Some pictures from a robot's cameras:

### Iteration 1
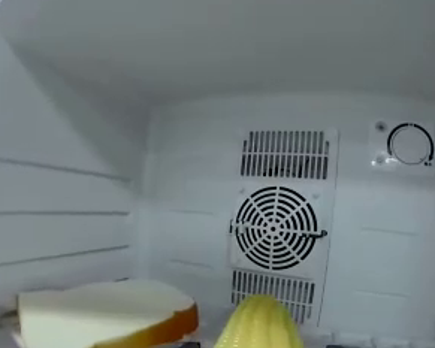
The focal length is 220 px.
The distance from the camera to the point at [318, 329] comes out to 160 mm.

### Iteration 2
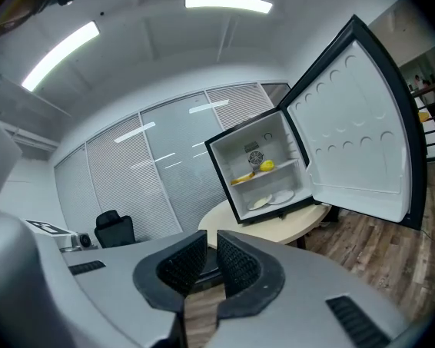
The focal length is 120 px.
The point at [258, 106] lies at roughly 1796 mm from the camera.
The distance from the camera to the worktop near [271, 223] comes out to 480 mm.
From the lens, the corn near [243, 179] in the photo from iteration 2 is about 562 mm away.
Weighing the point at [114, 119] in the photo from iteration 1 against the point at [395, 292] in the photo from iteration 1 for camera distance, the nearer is the point at [395, 292] in the photo from iteration 1.
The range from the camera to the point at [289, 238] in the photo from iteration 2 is 348 mm.
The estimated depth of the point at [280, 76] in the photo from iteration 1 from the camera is 195 mm.
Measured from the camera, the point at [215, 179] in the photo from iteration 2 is 1556 mm away.
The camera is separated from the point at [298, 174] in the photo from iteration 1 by 204 mm.
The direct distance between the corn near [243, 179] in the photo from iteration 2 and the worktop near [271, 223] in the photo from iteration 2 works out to 246 mm.
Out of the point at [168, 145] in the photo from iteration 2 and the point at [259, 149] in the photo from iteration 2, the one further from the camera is the point at [168, 145] in the photo from iteration 2.
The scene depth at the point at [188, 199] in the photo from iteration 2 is 1477 mm.
